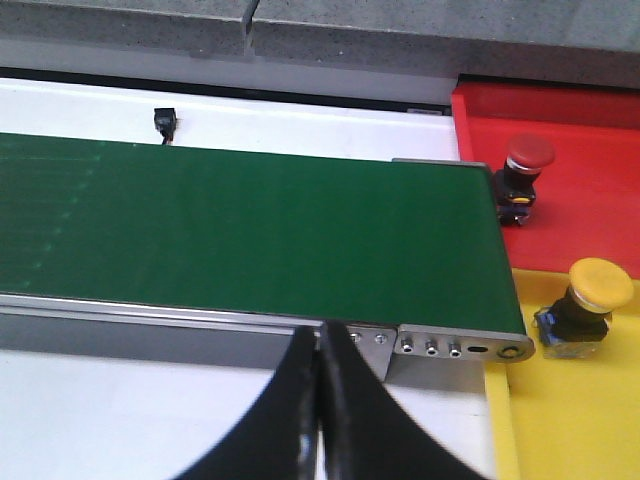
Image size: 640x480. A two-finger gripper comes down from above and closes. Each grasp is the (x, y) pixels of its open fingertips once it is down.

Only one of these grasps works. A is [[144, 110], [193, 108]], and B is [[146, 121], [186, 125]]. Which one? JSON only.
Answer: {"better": "B", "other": "misses"}

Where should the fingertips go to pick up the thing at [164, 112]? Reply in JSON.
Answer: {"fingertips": [[143, 121], [187, 128]]}

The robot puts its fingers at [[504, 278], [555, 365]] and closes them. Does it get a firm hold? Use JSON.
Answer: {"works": false, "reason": "misses"}

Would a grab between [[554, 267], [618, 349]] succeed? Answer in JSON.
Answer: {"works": true}

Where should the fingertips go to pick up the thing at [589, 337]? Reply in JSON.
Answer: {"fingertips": [[561, 260], [608, 360]]}

